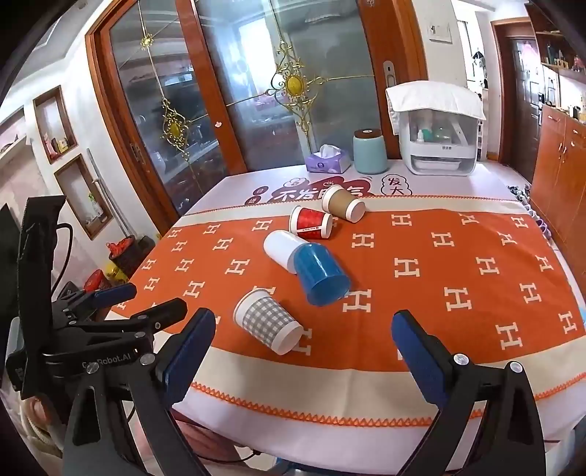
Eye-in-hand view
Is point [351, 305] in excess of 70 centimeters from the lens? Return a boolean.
False
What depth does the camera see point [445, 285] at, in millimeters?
333
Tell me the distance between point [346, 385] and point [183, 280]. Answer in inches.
17.2
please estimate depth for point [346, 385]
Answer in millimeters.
260
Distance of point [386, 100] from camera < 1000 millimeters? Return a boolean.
True
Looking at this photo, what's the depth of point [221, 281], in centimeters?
46.5
